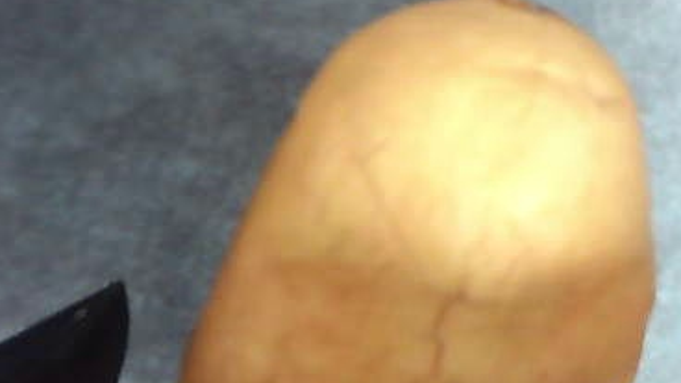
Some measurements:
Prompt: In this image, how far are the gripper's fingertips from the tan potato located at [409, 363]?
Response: Approximately 4.1 centimeters

